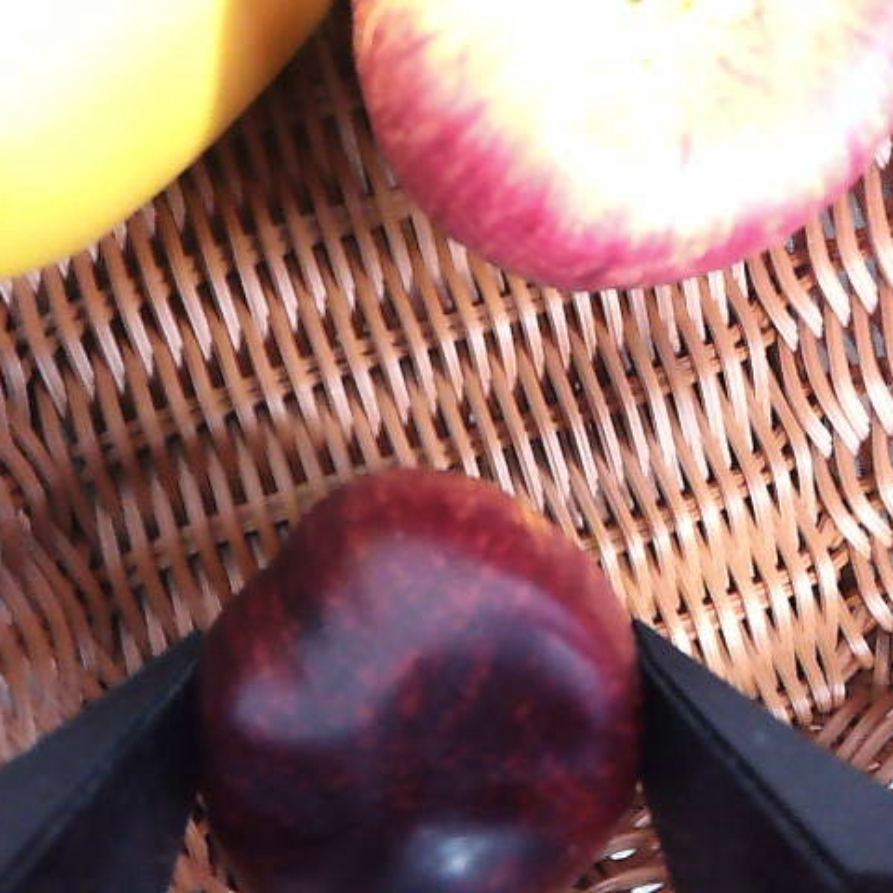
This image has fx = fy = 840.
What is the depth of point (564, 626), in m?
0.094
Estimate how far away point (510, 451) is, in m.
0.160
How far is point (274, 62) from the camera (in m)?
0.122
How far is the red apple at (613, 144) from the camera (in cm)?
9.7
